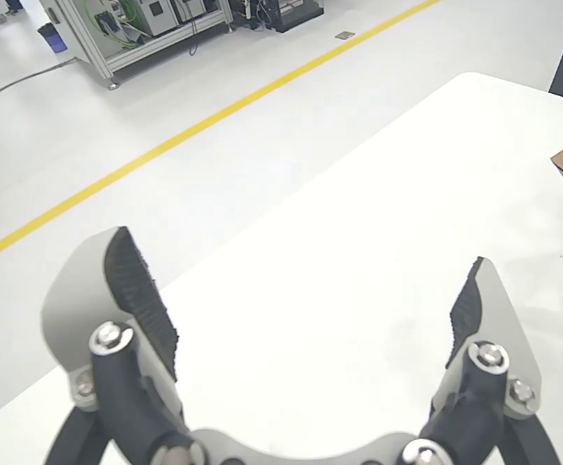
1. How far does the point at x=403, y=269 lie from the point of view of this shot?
41.1 centimetres.
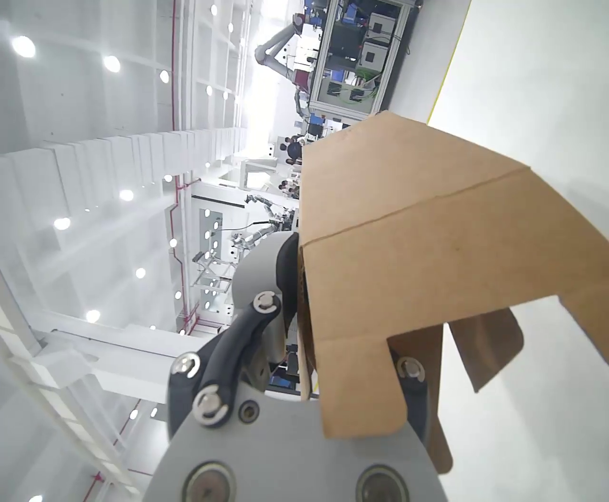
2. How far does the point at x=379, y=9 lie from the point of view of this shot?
214.8 centimetres.
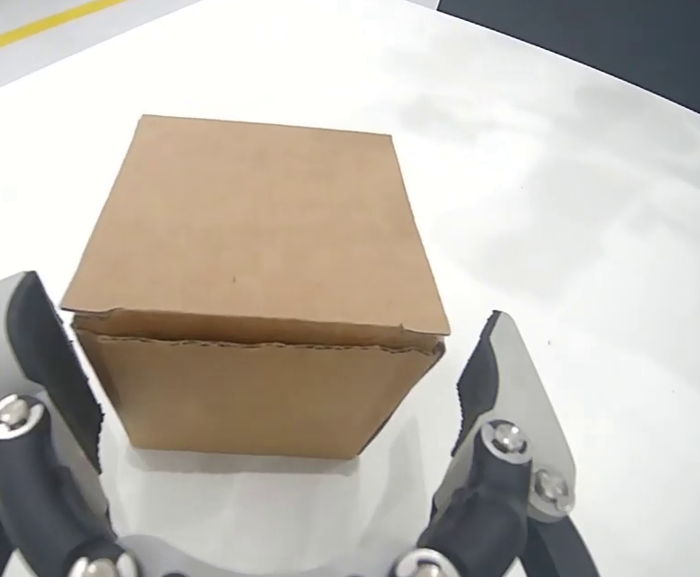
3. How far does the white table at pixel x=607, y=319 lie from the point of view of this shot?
23.2 centimetres.
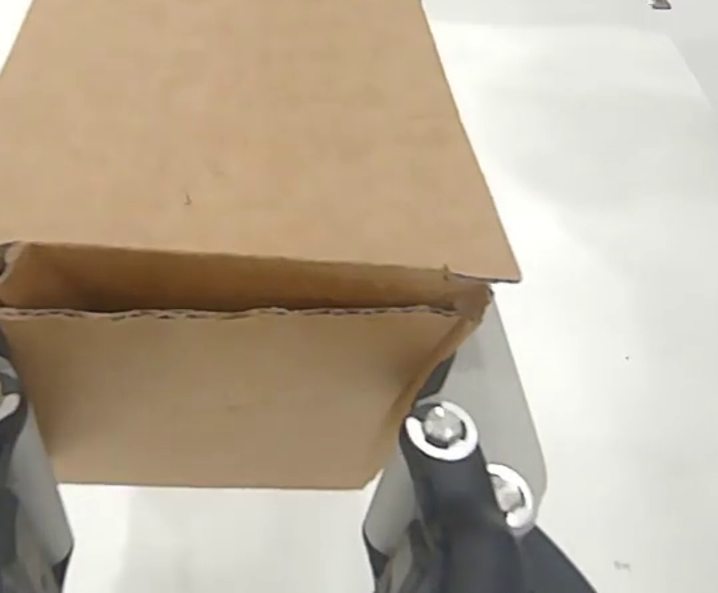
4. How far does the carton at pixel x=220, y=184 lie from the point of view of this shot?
9.1 centimetres.
